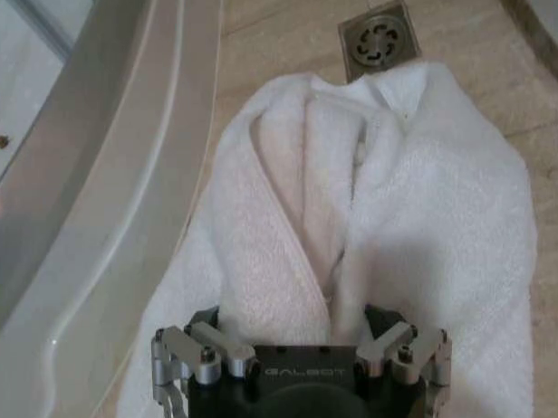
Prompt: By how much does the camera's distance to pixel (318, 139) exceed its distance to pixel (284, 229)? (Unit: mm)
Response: 27mm

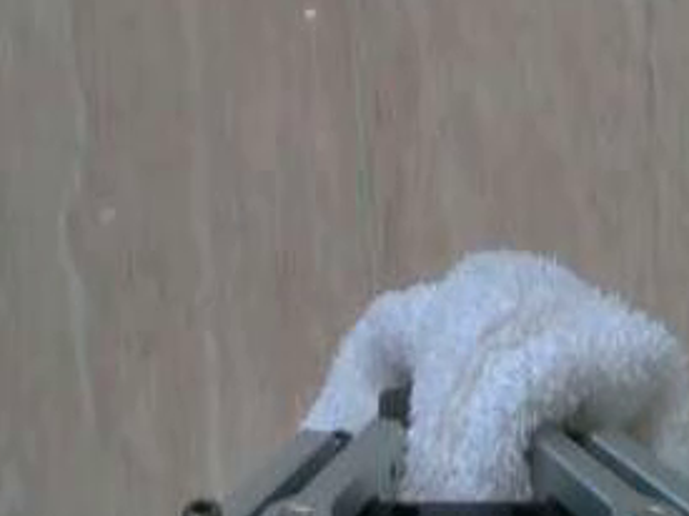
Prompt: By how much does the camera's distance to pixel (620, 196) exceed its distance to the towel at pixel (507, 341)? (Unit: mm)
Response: 74mm

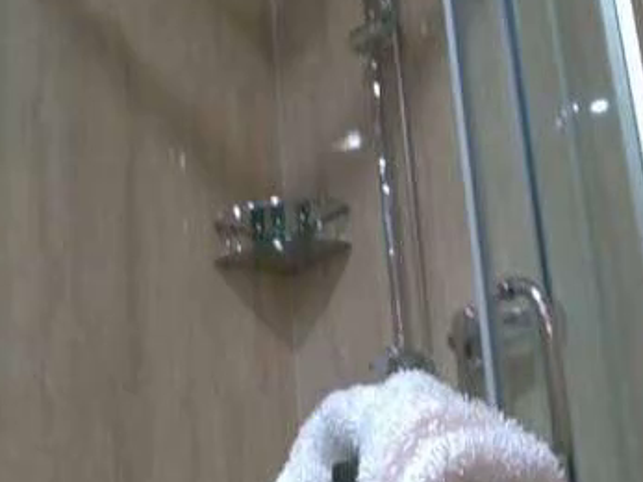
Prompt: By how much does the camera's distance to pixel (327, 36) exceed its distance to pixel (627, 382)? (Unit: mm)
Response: 550mm

